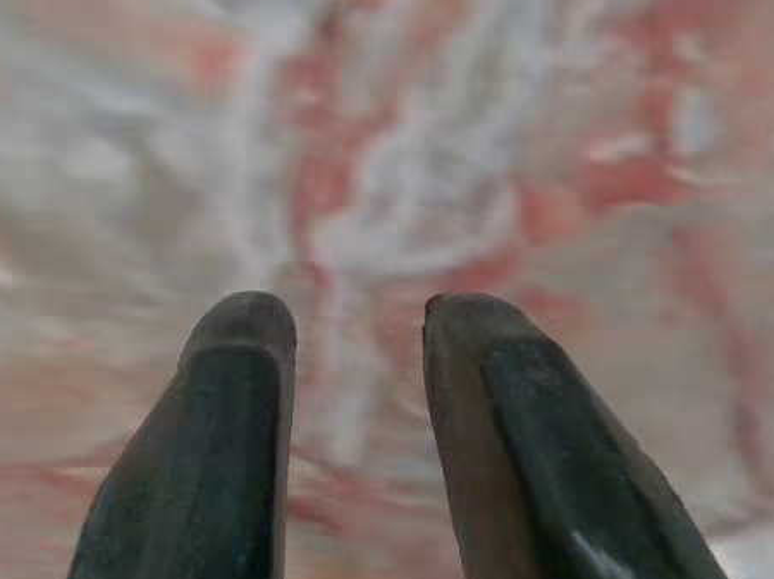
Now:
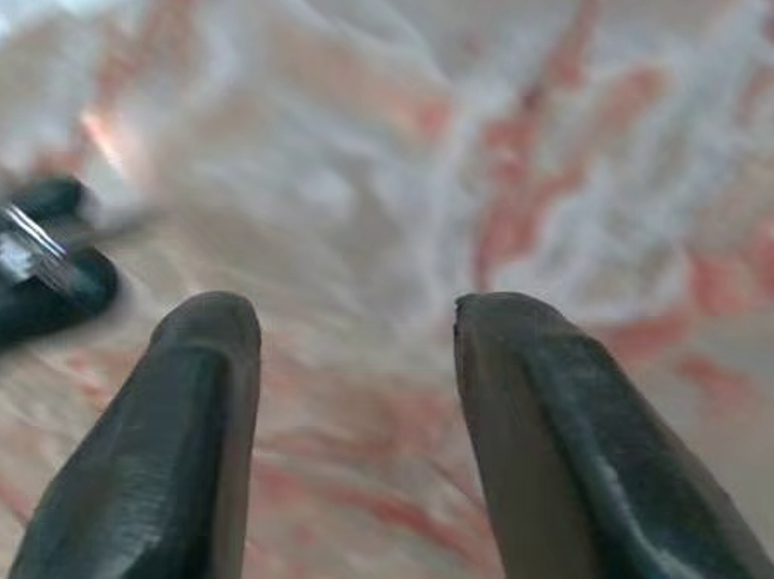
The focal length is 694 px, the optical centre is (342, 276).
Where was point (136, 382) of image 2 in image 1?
on the gripper
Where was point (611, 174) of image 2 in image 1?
[426, 107]
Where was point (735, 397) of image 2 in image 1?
[569, 321]
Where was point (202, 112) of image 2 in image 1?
out of view
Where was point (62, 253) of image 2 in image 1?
moved
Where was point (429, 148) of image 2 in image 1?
[216, 98]
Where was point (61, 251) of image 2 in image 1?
moved
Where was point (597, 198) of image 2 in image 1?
[414, 135]
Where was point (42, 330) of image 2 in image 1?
moved
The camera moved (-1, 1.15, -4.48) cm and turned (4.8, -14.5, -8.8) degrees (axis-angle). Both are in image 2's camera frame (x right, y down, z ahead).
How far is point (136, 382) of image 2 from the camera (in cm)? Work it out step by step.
Same point in image 1: it moves with the camera, so can't triangulate
Depth ≈ 7.2 cm
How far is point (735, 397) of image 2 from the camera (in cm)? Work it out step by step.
Same point in image 1: (569, 321)
Lens distortion: small
Without the rotation = (569, 321) rotated by (-4.8, 14.5, 8.8) degrees = (773, 443)
Parallax in y = 443 − 397 = 46 px
Pixels from centre = 443 − 276 = 167 px
Depth = (focal length × move down − pixels from centre × move ahead) ÷ parallax = (694 × 1.15 − 167 × (-4.48)) ÷ 46 = (798.1 − (-748.16)) ÷ 46 = 1546.26 ÷ 46 = 33.6 cm
